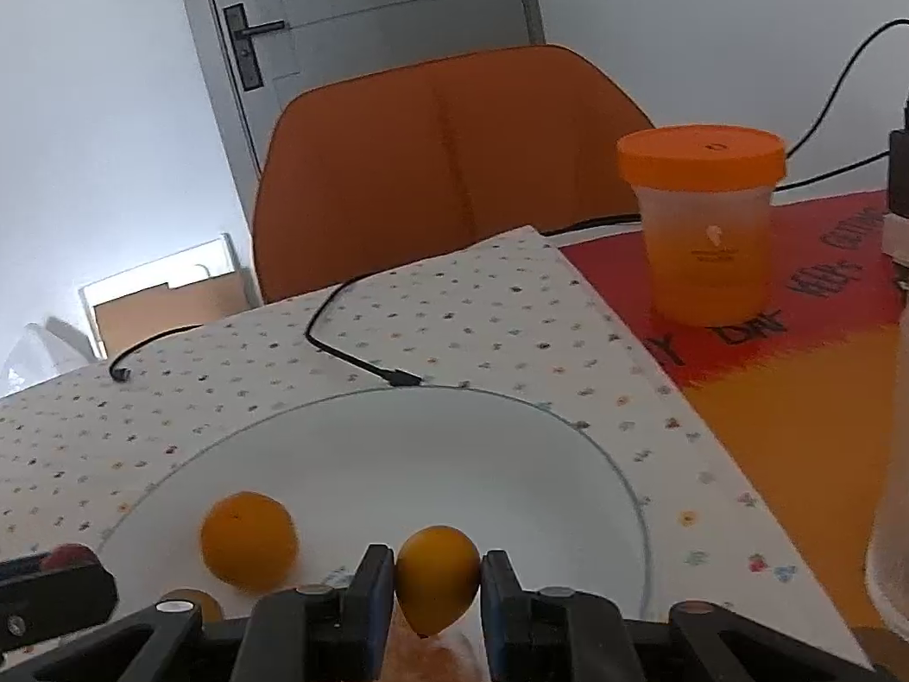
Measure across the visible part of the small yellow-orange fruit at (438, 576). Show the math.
True size ≈ 2.3 cm
Edges: (438, 526), (438, 634)
Apparent size = 634 − 526 = 108 px
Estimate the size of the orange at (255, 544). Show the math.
True size ≈ 4.1 cm
Edges: (204, 514), (295, 568)
Apparent size = √((295 − 204)² + (568 − 514)²) = 106 px
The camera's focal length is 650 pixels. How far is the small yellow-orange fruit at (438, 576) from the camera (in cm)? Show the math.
Distance from the camera = focal length × true size ÷ apparent size = 650 × 2.3 ÷ 108 = 13.8 cm
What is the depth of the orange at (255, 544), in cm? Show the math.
Distance from the camera = focal length × true size ÷ apparent size = 650 × 4.1 ÷ 106 = 25.1 cm
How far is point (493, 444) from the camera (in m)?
0.26
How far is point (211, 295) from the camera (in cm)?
162.2
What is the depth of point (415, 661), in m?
0.18
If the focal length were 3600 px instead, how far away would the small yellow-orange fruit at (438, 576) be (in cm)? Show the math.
Distance from the camera = focal length × true size ÷ apparent size = 3600 × 2.3 ÷ 108 = 76.7 cm
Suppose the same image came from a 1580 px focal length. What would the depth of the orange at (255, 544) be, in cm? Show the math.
Distance from the camera = focal length × true size ÷ apparent size = 1580 × 4.1 ÷ 106 = 61.1 cm
